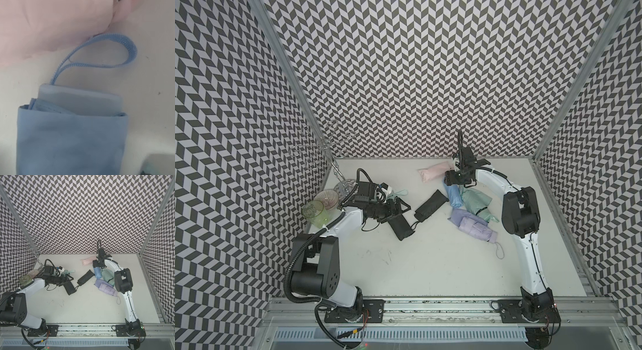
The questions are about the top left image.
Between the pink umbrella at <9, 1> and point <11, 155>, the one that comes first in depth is the pink umbrella at <9, 1>.
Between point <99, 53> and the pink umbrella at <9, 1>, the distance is 7.4 centimetres.
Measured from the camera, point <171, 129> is 14.4 centimetres away.
